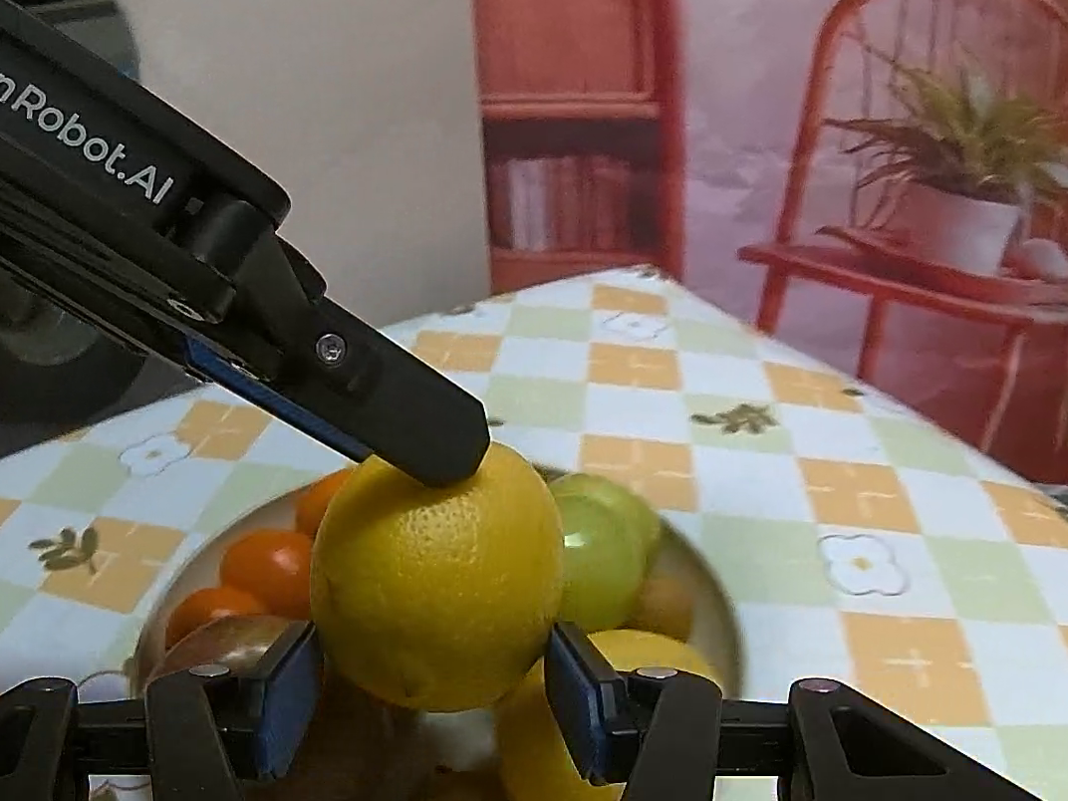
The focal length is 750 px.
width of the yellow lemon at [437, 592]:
0.045 m
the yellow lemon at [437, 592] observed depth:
0.122 m
